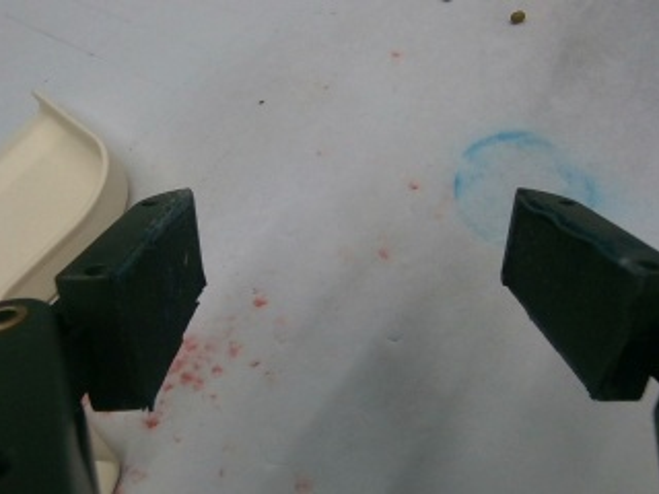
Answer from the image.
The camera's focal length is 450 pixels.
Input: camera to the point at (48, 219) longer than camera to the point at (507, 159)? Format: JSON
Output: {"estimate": true}
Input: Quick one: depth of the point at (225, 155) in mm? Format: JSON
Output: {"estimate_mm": 192}
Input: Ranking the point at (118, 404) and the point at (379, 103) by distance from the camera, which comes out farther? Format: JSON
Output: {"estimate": "point at (379, 103)"}
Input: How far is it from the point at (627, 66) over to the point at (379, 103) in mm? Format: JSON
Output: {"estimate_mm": 95}
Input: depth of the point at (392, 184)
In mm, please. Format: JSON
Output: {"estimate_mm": 167}
